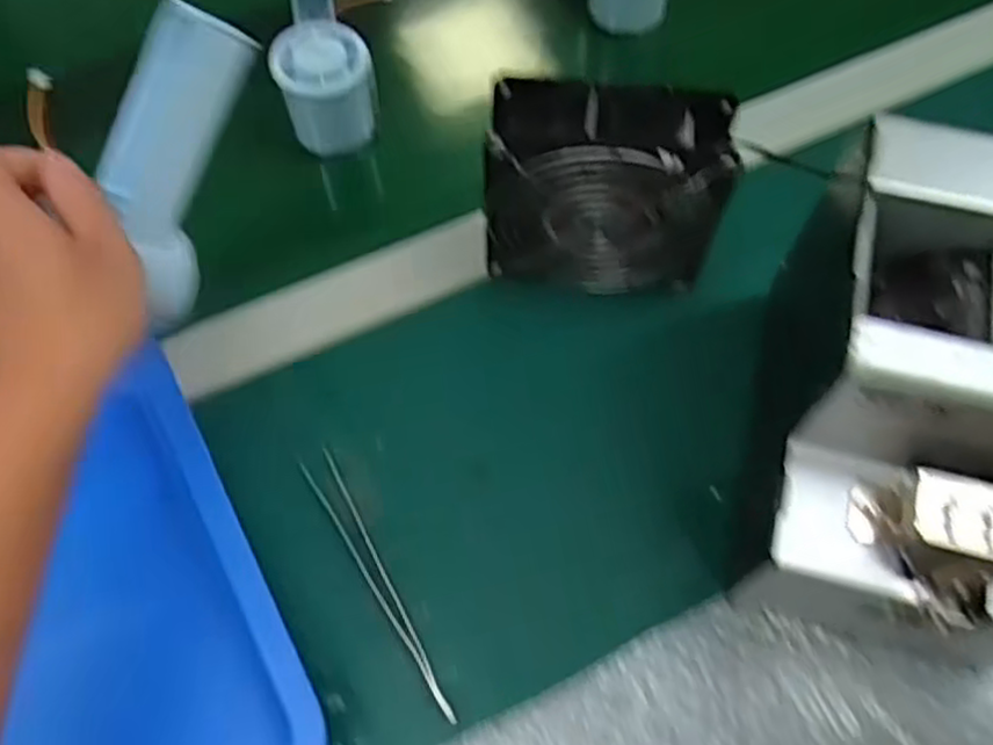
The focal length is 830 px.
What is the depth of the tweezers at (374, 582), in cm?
39.4
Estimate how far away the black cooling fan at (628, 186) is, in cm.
42.4
